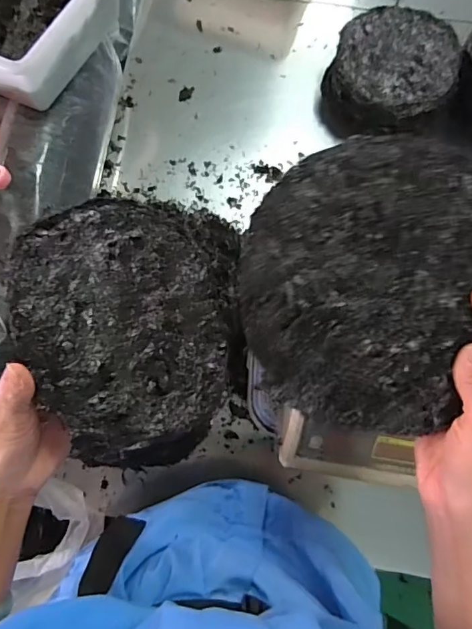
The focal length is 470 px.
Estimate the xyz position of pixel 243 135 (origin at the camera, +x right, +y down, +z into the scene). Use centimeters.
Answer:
(1.2, -33.0, 85.0)

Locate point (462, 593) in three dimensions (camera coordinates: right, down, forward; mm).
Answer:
(143, 178, 331)

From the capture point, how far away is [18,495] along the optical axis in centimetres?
36.3

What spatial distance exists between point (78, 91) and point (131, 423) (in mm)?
578

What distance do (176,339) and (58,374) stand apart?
0.356 ft

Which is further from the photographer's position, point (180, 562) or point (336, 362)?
point (180, 562)

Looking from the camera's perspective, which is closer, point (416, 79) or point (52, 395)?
point (52, 395)

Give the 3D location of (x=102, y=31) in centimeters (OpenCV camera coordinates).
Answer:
(-21.0, -44.7, 69.6)

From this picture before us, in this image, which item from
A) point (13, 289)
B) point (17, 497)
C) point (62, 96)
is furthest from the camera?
point (62, 96)

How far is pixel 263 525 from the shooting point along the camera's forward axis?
57.7 cm

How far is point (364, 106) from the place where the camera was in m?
0.804

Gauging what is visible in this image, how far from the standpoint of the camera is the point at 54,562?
0.540 m

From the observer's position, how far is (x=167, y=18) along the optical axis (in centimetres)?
88.8

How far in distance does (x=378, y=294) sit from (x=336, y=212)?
0.066 m

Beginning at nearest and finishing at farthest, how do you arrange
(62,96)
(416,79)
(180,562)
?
(180,562)
(62,96)
(416,79)

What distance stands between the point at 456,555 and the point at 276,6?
3.265 feet

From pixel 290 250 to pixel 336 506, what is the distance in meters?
0.537

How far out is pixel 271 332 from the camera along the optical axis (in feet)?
1.134

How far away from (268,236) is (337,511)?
0.548 metres

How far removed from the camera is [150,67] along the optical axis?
0.862 m

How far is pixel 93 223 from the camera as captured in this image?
1.263ft

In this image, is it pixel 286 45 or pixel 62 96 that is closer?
pixel 62 96

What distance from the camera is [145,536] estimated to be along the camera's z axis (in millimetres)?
483
